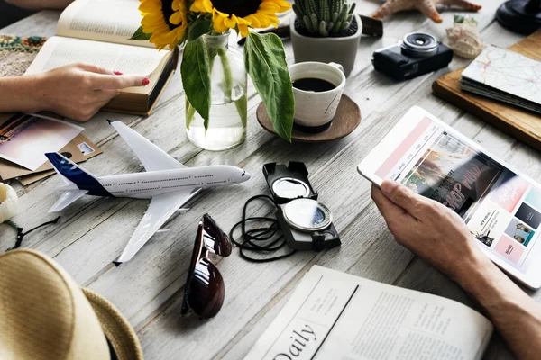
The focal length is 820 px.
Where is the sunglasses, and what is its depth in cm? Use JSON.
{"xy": [206, 271], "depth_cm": 100.0}
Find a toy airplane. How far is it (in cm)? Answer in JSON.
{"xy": [142, 184], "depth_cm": 111.1}
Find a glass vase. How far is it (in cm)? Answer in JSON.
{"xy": [221, 99], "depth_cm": 114.3}
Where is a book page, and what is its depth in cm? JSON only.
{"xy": [96, 56], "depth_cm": 132.8}
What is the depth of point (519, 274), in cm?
103.9
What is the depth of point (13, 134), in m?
1.212
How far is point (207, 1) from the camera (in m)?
0.975
